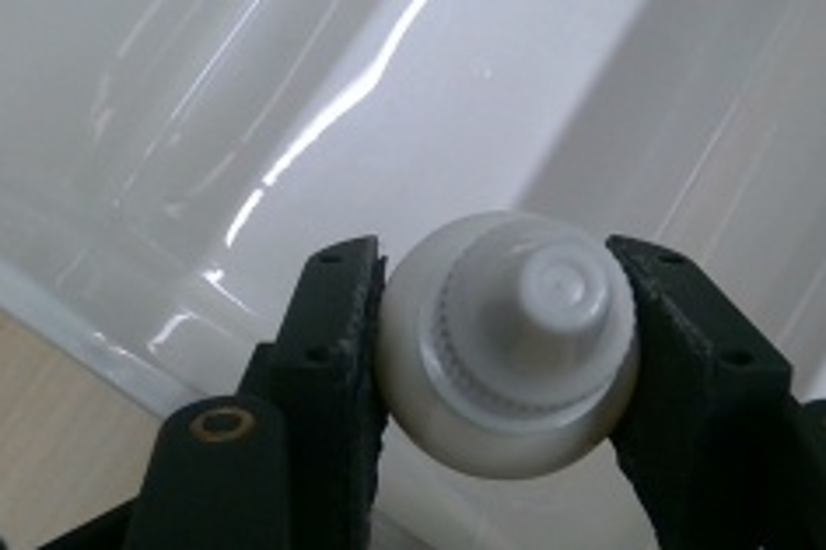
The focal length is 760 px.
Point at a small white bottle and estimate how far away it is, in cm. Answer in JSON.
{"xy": [509, 362], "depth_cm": 8.0}
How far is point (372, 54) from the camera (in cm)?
24.6
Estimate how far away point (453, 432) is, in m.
0.086
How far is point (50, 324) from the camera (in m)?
0.104
